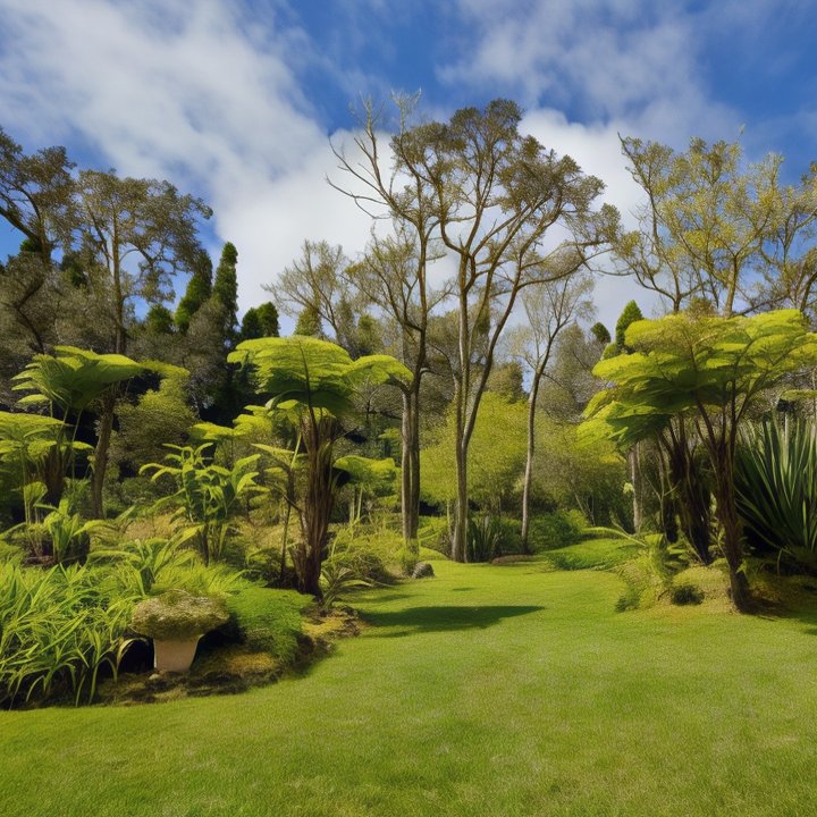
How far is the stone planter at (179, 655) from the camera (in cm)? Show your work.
Endpoints: (153, 640), (199, 640)
Real size ≈ 32.2 cm
Size in the image = 199 - 153 = 46 px
Focal length ≈ 570 px
Distance from the camera = focal length × real size / size in the image = 570 × 32.2 / 46 = 399.0 cm
